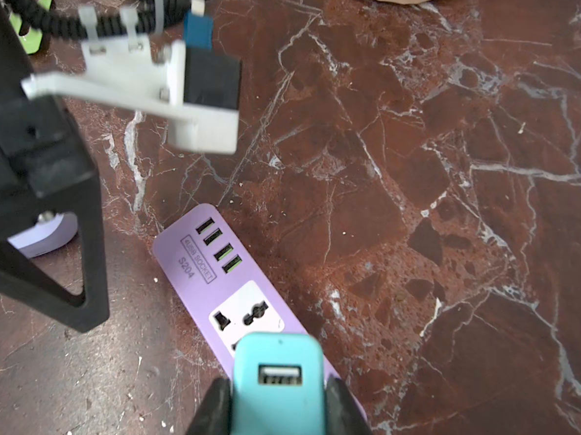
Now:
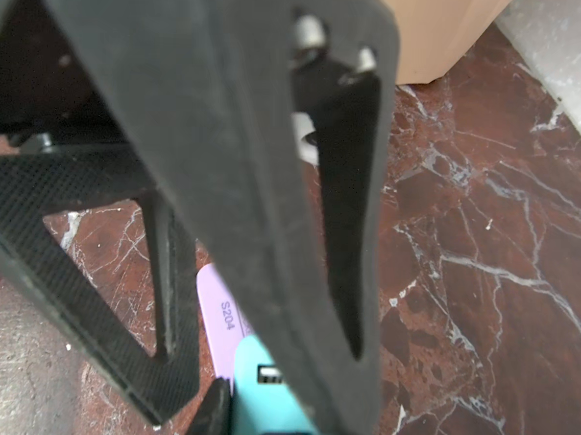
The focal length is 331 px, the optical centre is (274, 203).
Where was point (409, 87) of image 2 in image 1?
[431, 3]
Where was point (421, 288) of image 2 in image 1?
[451, 198]
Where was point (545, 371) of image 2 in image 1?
out of view
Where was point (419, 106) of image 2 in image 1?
[442, 21]
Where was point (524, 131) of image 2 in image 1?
[563, 24]
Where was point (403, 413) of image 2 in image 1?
[439, 304]
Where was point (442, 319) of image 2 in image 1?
[473, 222]
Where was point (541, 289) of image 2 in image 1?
[578, 182]
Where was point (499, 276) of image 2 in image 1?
[533, 176]
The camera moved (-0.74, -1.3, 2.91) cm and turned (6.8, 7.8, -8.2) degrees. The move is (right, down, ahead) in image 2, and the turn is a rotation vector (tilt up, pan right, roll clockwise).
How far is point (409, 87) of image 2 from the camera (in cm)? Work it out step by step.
Same point in image 1: (431, 3)
Lens distortion: small, but non-square pixels can throw off triangulation
Estimated depth ≈ 34.0 cm
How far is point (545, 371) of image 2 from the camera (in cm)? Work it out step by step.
Same point in image 1: out of view, so can't triangulate
Estimated depth ≈ 21.6 cm
